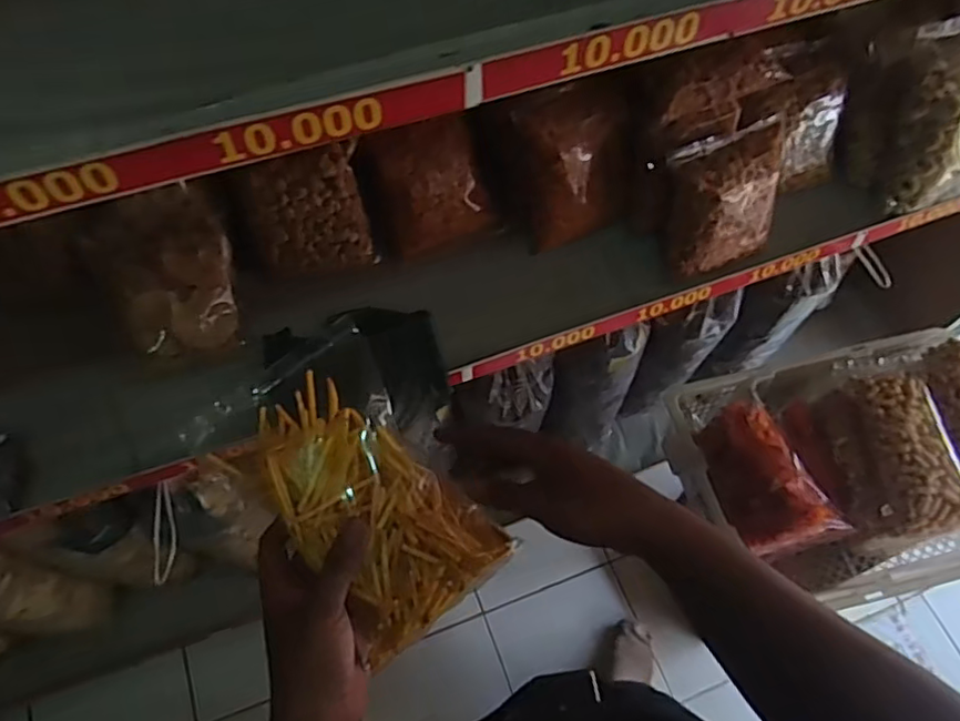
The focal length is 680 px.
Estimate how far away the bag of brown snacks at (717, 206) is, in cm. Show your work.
Edge pixels: (780, 117), (679, 276)
Actual size ≈ 19.2 cm
Size in pixels = √((780 - 679)² + (276 - 117)²) = 188 px
Distance from the camera = focal length · actual size / size in pixels = 680 · 19.2 / 188 = 69.4 cm
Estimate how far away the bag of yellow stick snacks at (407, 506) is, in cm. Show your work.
Edge pixels: (285, 329), (405, 648)
Actual size ≈ 24.6 cm
Size in pixels = √((405 - 285)² + (648 - 329)²) = 341 px
Distance from the camera = focal length · actual size / size in pixels = 680 · 24.6 / 341 = 49.1 cm
